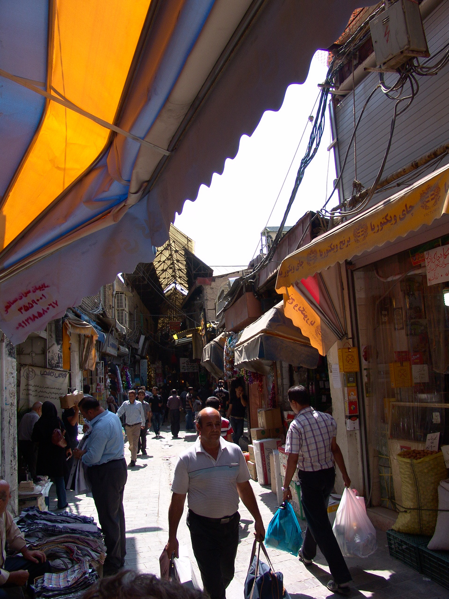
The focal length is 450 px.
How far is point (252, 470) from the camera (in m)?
8.81
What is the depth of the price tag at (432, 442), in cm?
508.6
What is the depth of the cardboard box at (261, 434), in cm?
879.7
